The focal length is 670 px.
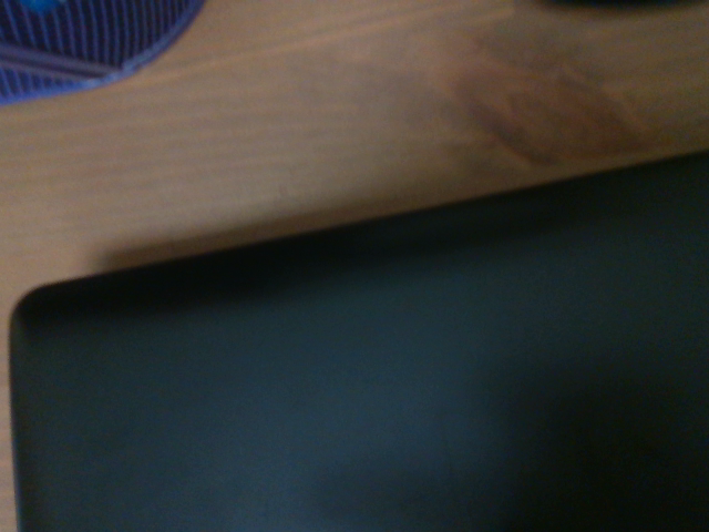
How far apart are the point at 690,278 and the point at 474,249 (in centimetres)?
5.2

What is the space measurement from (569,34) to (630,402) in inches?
4.04

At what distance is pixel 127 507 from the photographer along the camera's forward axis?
173mm

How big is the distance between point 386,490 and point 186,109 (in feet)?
0.410

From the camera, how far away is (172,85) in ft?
0.674

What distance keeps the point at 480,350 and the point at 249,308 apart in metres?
0.059

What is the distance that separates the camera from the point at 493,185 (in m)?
0.201

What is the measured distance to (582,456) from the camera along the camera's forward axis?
0.163m

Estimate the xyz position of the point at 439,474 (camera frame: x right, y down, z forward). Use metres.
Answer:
(0.020, 0.053, 0.165)

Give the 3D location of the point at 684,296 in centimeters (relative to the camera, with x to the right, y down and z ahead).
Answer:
(7.9, 0.9, 16.4)

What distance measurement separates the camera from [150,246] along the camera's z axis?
0.214 m

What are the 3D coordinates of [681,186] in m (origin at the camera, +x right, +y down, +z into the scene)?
(0.080, -0.018, 0.167)

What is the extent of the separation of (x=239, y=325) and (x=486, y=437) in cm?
6.7

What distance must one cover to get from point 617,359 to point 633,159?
0.064m

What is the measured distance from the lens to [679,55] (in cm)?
19.0

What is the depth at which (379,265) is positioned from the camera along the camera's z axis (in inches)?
6.73

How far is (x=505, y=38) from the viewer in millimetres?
194

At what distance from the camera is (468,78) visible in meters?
0.196
